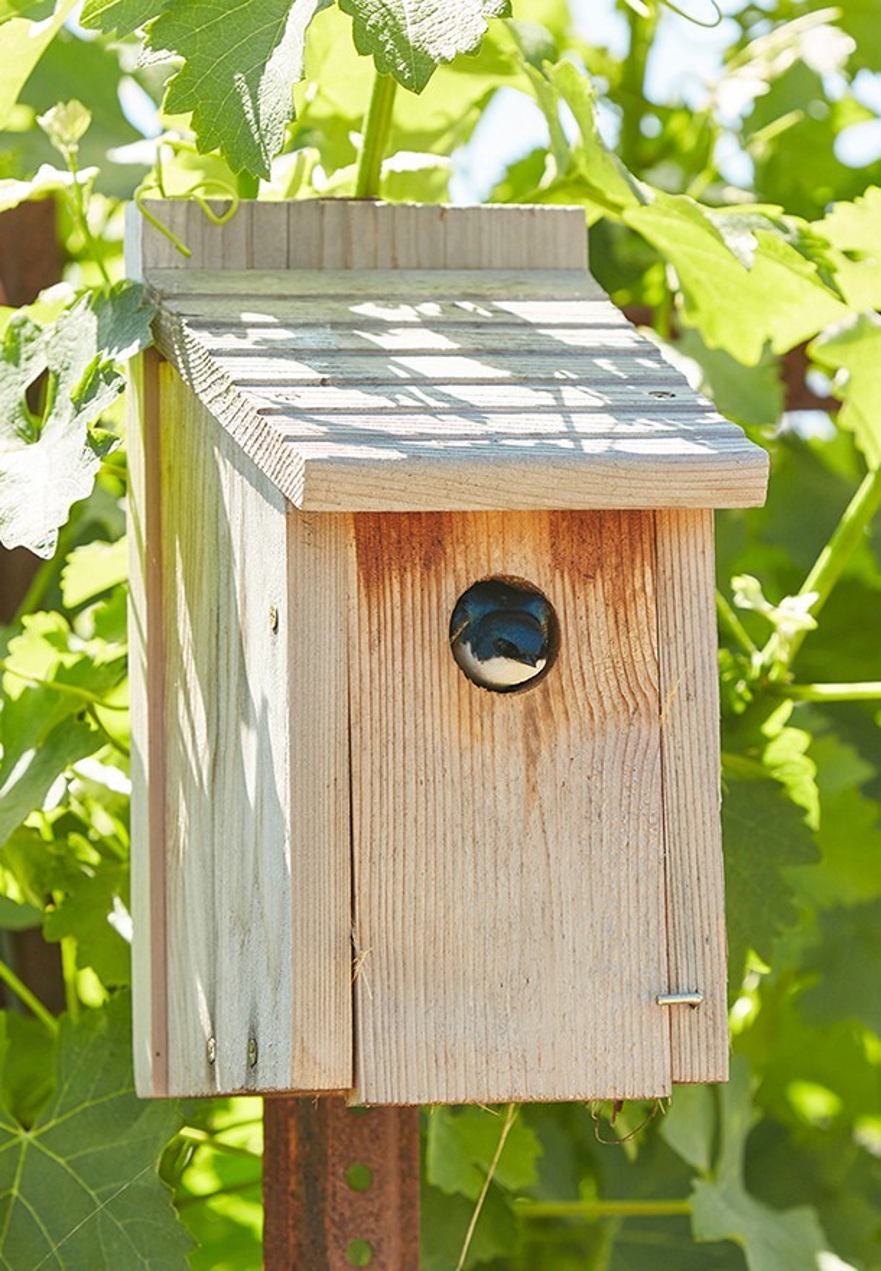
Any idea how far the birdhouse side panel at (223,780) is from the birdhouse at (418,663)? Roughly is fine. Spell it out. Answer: ten centimetres
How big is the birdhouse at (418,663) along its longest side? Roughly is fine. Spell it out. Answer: thirty centimetres
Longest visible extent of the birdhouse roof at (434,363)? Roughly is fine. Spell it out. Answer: twenty-three centimetres
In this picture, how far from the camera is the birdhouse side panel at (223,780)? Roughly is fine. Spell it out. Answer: one hundred nine centimetres
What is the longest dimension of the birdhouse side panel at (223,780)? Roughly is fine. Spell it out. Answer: twenty-five centimetres
